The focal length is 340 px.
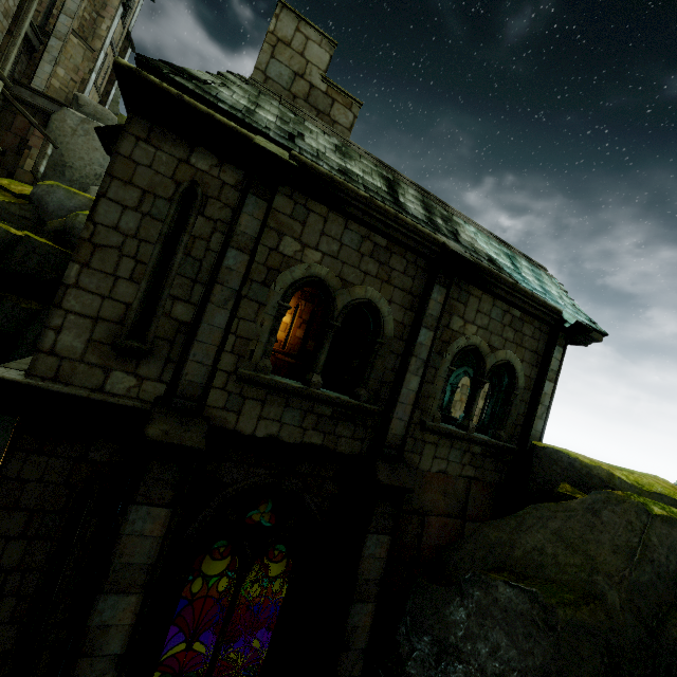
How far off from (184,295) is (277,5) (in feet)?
20.4

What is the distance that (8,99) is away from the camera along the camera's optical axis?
18.6 metres

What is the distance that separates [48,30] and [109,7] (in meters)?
4.56

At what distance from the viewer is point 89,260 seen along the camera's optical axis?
4531mm

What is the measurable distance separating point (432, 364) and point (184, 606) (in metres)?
8.39

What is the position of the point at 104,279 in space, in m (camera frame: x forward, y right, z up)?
(4.61, -3.19, 0.80)

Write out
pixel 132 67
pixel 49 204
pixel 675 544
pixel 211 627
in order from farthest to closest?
pixel 49 204
pixel 211 627
pixel 675 544
pixel 132 67

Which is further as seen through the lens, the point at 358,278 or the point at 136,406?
the point at 358,278

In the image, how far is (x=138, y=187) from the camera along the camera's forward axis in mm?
4695

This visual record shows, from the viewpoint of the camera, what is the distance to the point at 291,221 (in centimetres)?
547

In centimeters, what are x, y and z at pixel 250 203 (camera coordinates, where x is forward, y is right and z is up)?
(523, -136, 208)

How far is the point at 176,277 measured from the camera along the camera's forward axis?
16.3 feet

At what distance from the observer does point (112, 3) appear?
23.6 meters

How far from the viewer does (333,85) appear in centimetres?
723

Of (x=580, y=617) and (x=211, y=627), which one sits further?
(x=211, y=627)

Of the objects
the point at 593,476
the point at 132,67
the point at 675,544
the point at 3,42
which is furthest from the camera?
the point at 3,42

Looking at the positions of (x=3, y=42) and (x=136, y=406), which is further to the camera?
(x=3, y=42)

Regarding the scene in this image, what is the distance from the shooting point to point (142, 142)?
4.69 metres

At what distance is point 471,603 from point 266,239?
6.58m

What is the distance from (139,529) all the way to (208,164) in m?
5.22

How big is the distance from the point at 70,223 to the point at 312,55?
563 inches

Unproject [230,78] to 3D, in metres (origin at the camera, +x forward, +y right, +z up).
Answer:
(5.91, -1.89, 4.54)

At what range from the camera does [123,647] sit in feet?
14.4
